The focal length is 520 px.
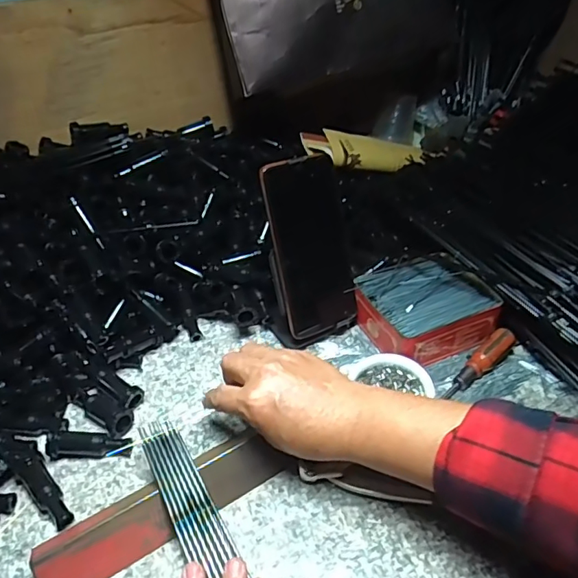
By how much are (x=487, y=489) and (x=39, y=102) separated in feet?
1.973

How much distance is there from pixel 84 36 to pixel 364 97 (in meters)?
0.407

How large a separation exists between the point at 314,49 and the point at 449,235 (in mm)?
263

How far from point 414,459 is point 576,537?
0.095 meters

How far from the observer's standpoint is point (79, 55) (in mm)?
593

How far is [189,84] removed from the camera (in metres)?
0.673

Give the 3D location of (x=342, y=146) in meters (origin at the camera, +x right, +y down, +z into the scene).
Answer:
(0.069, -0.183, 0.663)

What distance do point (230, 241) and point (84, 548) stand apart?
0.336 m

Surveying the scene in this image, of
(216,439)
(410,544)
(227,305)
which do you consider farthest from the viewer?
(227,305)

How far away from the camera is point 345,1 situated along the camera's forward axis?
0.581m

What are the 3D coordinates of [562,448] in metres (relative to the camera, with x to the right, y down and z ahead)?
(0.153, 0.090, 0.290)

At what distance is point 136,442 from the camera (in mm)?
435

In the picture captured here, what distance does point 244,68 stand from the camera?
1.900 ft

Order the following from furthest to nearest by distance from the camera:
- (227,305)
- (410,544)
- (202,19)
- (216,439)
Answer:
(202,19), (227,305), (216,439), (410,544)

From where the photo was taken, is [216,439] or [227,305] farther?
[227,305]

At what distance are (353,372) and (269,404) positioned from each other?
5.17 inches

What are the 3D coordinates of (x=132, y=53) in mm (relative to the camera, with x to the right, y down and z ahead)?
(-192, -289, 635)

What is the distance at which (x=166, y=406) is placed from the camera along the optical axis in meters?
0.472

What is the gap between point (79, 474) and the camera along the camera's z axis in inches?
16.52

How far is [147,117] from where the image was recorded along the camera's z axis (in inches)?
26.46

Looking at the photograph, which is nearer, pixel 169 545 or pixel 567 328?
pixel 169 545

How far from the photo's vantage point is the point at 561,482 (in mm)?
282

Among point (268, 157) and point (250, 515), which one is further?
point (268, 157)
